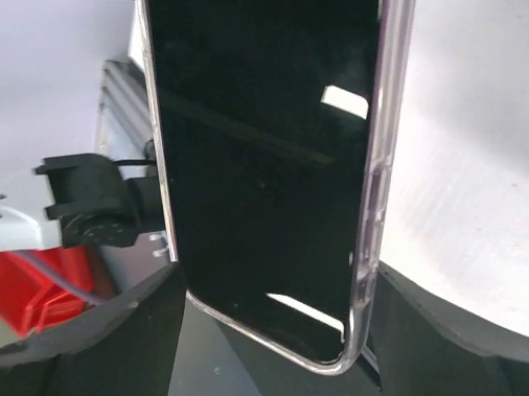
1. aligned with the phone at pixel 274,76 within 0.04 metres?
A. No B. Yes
A
